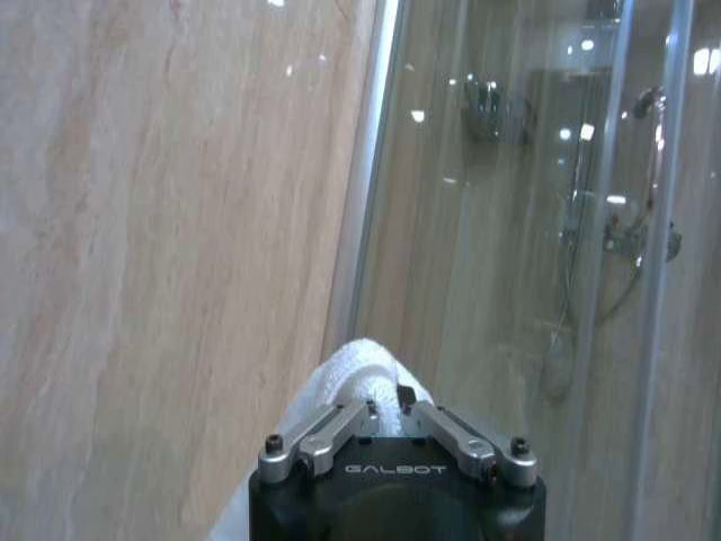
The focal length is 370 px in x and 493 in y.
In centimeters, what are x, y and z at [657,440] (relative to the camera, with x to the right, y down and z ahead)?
(38.2, 16.2, 48.1)

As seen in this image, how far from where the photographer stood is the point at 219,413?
16.83 inches

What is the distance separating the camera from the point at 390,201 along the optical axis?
63.5cm

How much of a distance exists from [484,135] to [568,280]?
20.9cm

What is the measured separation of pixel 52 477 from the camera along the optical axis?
0.29 metres

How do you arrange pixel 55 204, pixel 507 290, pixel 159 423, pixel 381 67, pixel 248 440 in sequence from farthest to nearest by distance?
1. pixel 381 67
2. pixel 507 290
3. pixel 248 440
4. pixel 159 423
5. pixel 55 204

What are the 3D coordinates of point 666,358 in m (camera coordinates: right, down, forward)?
(0.399, 0.084, 0.487)

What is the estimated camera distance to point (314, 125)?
1.715 feet

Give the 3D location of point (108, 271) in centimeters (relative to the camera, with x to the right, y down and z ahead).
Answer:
(-21.5, -0.2, 30.8)

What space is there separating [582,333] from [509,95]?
0.29 m

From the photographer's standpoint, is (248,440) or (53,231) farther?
(248,440)

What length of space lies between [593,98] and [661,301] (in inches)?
9.15

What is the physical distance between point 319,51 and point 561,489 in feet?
1.81

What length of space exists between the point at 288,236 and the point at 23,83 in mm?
284

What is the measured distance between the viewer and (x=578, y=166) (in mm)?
531

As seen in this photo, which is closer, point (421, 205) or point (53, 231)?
point (53, 231)

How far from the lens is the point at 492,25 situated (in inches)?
23.98

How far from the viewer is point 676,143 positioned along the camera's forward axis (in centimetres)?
50.2

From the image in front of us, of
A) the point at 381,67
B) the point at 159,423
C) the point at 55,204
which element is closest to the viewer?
the point at 55,204

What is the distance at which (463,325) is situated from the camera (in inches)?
22.17

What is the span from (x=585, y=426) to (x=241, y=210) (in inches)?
19.01

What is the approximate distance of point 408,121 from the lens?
64.4 cm

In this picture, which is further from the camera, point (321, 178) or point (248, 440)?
point (321, 178)
